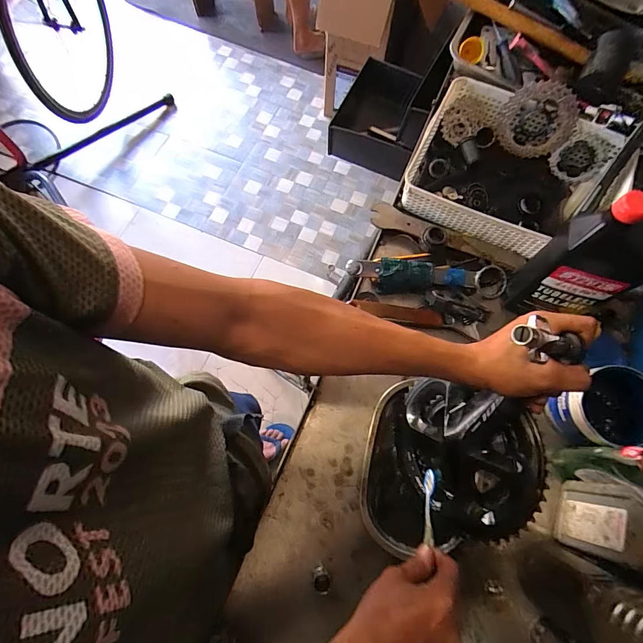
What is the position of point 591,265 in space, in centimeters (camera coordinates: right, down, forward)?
(32.1, -6.7, 43.6)

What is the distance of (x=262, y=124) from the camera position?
1.79m

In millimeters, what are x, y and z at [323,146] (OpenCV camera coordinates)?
(12, -847, 1761)

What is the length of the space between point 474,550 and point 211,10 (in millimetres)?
2614

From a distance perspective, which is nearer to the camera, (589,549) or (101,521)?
(101,521)

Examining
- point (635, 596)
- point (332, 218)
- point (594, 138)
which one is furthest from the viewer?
point (332, 218)

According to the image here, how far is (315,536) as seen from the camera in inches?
19.58

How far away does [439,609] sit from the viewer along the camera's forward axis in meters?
0.34

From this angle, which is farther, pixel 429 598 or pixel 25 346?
pixel 429 598

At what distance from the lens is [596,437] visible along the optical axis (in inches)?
18.22

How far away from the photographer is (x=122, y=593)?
228 millimetres

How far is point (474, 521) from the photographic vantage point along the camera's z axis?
0.43m

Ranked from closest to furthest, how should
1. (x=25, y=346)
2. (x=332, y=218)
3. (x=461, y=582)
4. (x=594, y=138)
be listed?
(x=25, y=346), (x=461, y=582), (x=594, y=138), (x=332, y=218)

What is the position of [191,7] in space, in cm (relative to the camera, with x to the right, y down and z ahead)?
(-73.9, -179.3, 205.5)

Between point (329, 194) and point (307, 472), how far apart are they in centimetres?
141.0

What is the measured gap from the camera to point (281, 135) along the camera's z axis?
1.77 meters

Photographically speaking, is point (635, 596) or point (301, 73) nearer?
point (635, 596)

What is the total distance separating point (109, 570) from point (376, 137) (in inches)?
45.74

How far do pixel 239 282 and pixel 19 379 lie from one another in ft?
0.59

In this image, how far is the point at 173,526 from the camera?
1.034 feet

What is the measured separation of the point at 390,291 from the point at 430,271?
7.0cm

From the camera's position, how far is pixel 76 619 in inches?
7.77

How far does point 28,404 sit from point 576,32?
927 millimetres
